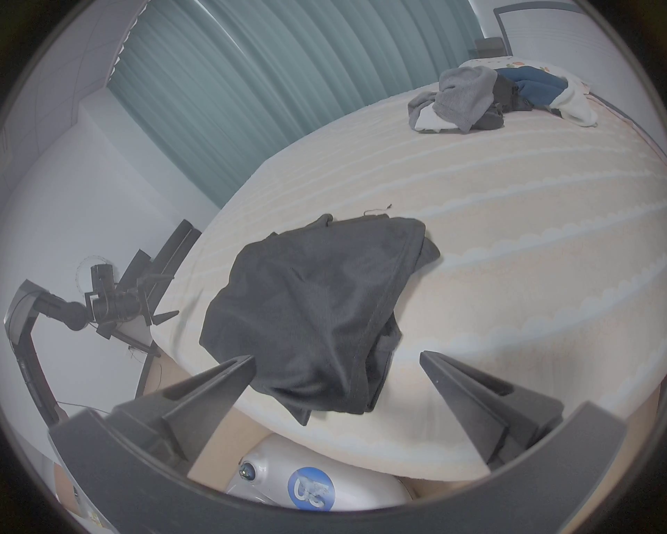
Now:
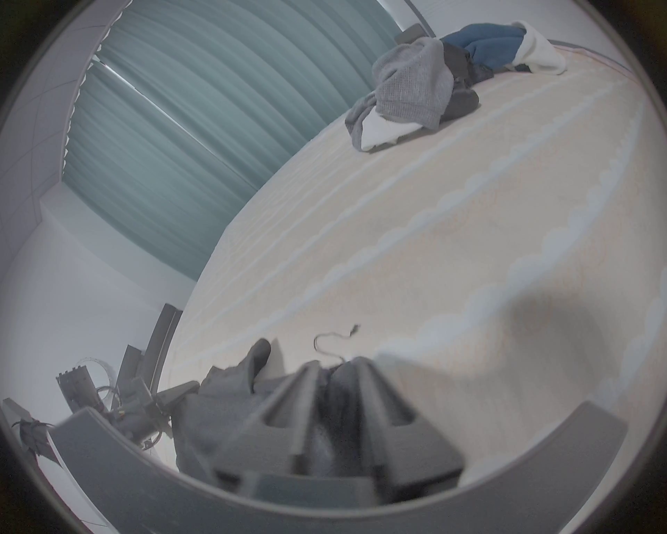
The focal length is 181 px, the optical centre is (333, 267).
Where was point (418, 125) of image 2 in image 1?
[455, 126]
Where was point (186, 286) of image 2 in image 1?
[207, 207]
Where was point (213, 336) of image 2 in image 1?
[263, 225]
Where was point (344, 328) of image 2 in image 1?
[383, 207]
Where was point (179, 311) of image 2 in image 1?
[196, 229]
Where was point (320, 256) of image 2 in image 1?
[372, 179]
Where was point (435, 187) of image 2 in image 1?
[449, 160]
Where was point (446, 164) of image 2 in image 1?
[460, 152]
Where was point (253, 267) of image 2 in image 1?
[311, 184]
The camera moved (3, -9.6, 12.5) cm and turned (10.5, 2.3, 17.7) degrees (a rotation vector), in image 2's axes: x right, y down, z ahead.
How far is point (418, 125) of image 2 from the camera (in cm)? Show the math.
Same point in image 1: (455, 126)
Lens distortion: too large to triangulate
Depth by eye ≈ 17.5 cm
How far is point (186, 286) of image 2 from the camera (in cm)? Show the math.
Same point in image 1: (207, 207)
Lens distortion: too large to triangulate
Depth by eye ≈ 196.4 cm
